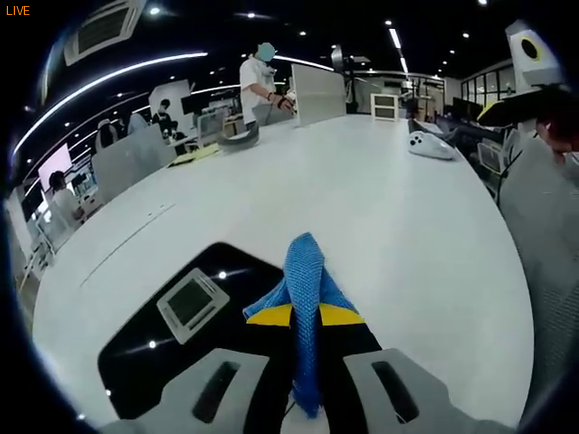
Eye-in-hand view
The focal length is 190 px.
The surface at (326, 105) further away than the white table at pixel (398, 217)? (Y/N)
Y
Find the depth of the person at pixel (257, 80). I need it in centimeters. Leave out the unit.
118.2
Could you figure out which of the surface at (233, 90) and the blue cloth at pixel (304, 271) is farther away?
surface at (233, 90)
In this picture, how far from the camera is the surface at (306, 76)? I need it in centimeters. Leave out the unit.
85.1
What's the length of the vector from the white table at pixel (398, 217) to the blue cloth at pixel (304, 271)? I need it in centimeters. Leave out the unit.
15.3
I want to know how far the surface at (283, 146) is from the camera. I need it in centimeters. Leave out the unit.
56.6
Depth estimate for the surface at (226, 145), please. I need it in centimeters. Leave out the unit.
60.9
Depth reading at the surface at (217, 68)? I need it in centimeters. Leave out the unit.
396.7
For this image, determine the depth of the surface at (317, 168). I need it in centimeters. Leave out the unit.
36.9
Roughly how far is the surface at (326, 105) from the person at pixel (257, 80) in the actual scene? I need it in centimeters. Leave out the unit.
62.1
